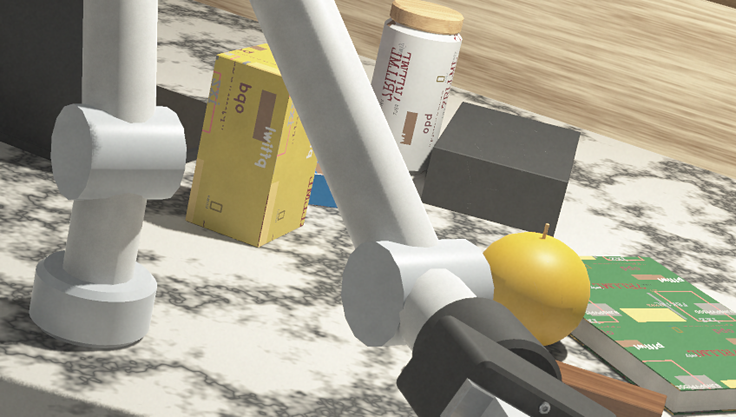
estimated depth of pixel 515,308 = 963 mm
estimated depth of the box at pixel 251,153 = 1051 mm
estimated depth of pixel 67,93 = 1118 mm
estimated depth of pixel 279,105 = 1034 mm
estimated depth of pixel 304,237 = 1107 mm
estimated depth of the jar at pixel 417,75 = 1281 mm
